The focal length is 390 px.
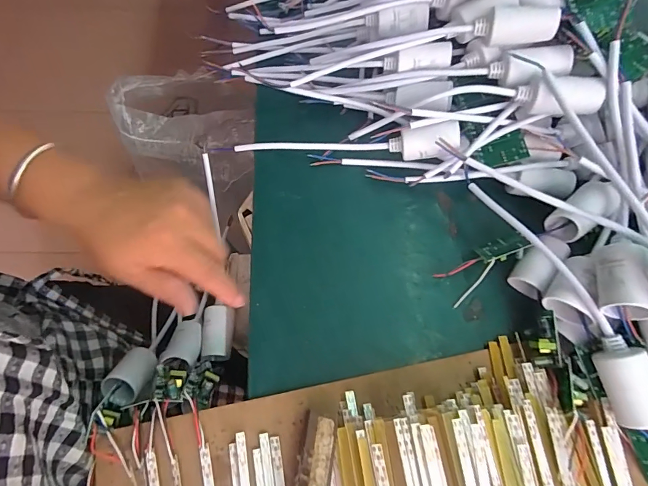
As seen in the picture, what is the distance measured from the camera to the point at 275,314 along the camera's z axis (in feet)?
0.94

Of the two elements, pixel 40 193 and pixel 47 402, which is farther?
pixel 40 193

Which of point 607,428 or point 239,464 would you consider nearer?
point 239,464

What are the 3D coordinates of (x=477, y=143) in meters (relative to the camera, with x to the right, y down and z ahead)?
(0.117, -0.078, 0.315)

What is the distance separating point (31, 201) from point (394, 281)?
27.2 centimetres

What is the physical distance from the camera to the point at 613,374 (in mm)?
259

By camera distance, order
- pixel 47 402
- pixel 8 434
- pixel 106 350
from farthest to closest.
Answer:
pixel 106 350
pixel 47 402
pixel 8 434

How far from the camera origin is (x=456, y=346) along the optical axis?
0.980 feet

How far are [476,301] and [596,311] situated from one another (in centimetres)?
7.3

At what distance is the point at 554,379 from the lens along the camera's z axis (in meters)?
0.28

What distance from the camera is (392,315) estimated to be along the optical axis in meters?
0.30

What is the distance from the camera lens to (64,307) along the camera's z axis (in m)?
0.34

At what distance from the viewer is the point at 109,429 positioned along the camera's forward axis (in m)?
0.24

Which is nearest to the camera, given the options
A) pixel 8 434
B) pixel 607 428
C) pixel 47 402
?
pixel 8 434

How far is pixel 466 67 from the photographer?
1.078 ft

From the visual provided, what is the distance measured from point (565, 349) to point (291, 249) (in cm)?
20.7

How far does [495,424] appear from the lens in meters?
0.25

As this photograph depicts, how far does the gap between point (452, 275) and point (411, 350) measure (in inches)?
2.74

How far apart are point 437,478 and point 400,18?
348mm

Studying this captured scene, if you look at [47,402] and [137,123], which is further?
[137,123]

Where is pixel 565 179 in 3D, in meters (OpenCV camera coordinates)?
(0.194, -0.052, 0.337)

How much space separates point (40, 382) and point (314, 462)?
16.4cm

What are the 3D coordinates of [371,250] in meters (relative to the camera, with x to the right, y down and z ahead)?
(0.037, 0.006, 0.321)
